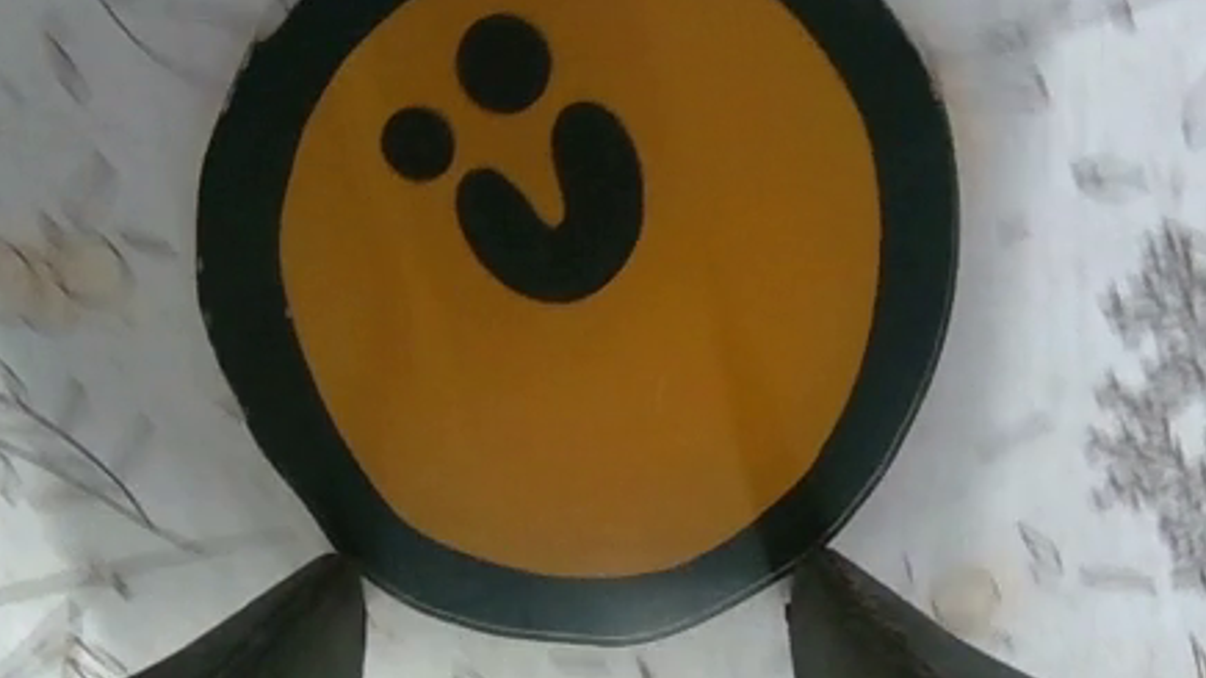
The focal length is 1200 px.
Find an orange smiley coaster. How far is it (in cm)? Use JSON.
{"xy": [582, 217], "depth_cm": 12.9}
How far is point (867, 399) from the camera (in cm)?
13.9
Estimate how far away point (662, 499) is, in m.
0.143
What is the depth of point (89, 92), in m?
0.123
